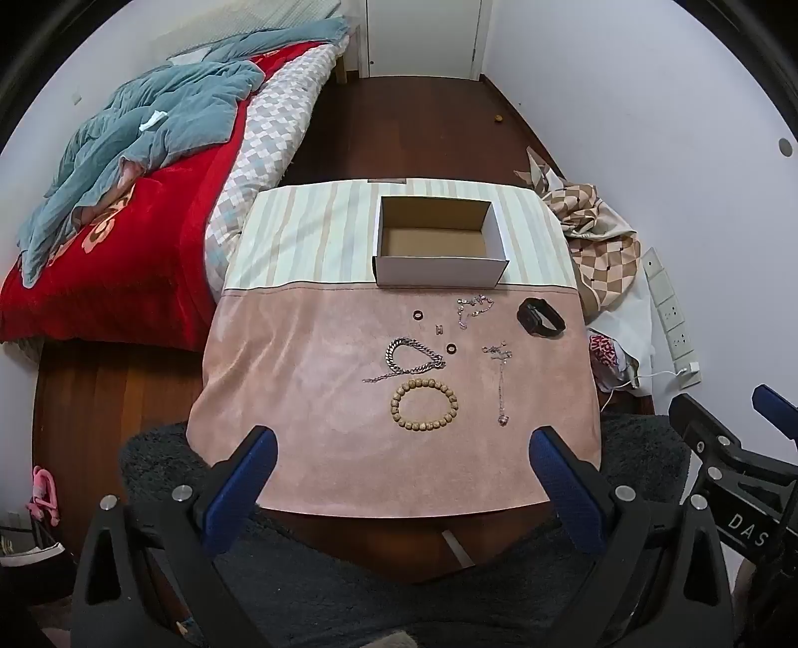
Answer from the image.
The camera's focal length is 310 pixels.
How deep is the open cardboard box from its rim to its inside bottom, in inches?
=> 2.6 inches
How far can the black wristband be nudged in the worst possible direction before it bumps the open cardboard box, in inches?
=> 1.8 inches
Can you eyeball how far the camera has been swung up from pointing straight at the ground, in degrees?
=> 25 degrees
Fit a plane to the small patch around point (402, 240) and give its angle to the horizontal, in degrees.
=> 1 degree
